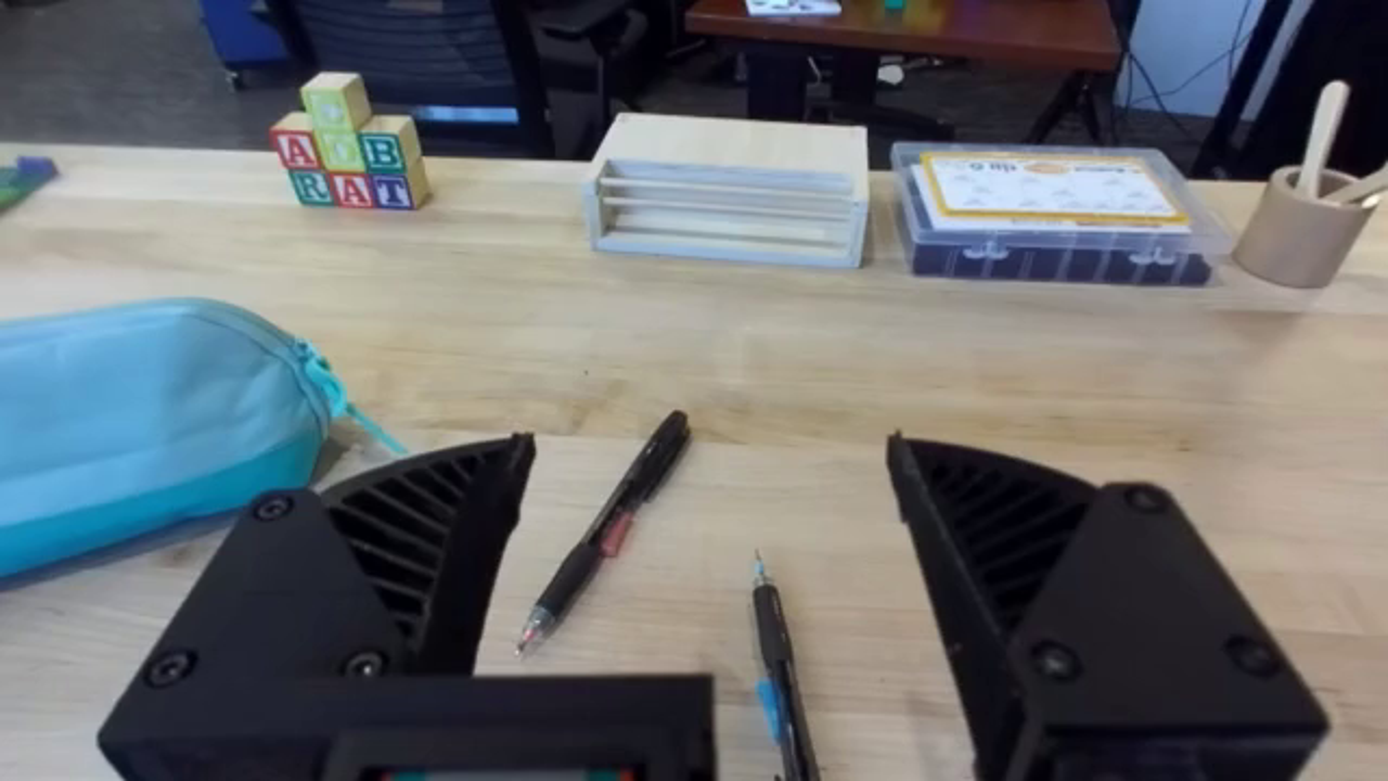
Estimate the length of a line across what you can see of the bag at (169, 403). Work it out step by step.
Real size: about 9.5 cm
Endpoints: (140, 303), (202, 516)
Size in pixels = sqrt((202 - 140)^2 + (516 - 303)^2) = 222 px
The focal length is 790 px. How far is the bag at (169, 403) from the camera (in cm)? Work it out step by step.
Distance from the camera = focal length * real size / size in pixels = 790 * 9.5 / 222 = 33.8 cm
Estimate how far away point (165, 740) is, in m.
0.097
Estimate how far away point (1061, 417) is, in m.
0.421
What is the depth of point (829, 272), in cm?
52.7
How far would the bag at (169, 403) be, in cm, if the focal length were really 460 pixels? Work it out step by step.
Distance from the camera = focal length * real size / size in pixels = 460 * 9.5 / 222 = 19.7 cm
